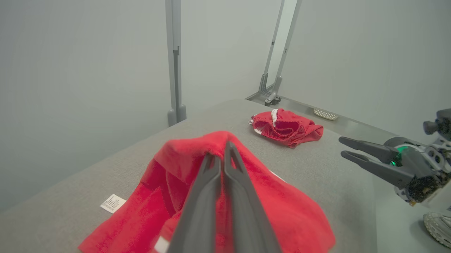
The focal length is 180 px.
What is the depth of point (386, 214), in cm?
33.0
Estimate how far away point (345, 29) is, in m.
1.128
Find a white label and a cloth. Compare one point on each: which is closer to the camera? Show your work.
White label: at (113, 203), depth: about 25.4 cm
Cloth: at (277, 124), depth: about 45.2 cm
Comparison: 25.4 < 45.2
Closer to the camera: white label
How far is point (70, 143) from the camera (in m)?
0.516
